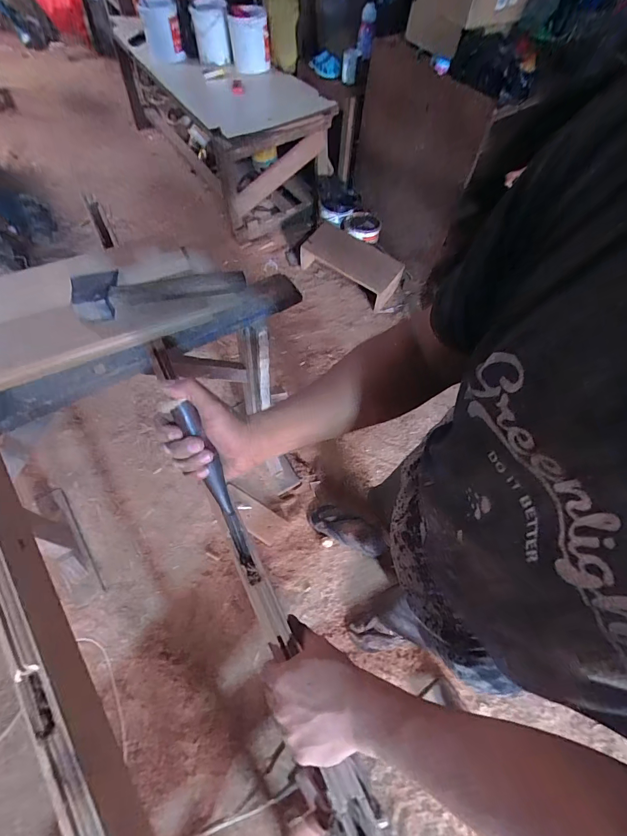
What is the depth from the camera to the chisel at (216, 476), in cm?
46.1
